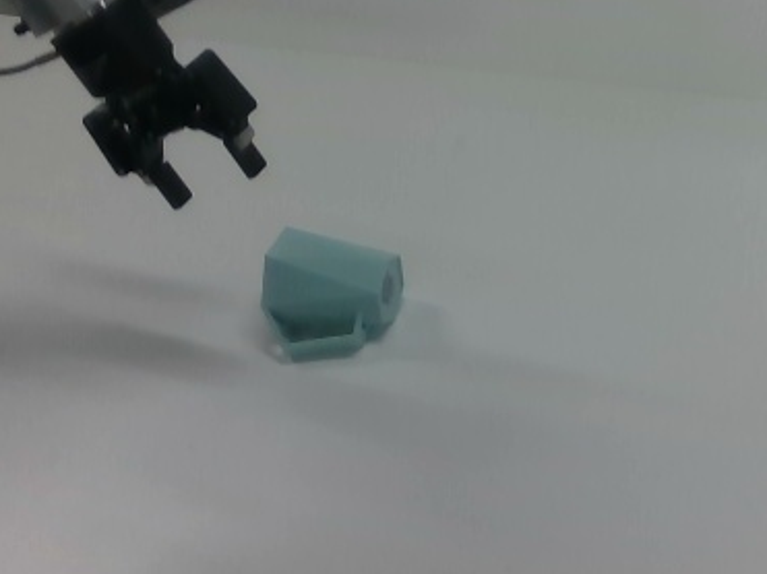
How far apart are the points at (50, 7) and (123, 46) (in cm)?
5.8
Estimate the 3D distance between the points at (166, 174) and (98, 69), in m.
0.124
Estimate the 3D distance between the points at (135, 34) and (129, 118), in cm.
7.6
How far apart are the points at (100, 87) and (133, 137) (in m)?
0.061
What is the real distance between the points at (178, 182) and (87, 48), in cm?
15.2
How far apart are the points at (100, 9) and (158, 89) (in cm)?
7.5
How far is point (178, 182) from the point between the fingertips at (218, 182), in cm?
4.4
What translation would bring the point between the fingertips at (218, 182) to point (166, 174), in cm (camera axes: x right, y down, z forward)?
-4.6, -0.6, 1.5
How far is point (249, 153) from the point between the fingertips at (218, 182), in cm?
5.7
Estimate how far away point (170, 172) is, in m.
1.041
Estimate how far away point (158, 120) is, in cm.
99.1
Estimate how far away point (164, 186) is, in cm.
103.1
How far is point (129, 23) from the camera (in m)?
0.949
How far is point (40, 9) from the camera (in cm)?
92.6
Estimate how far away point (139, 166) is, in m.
1.024
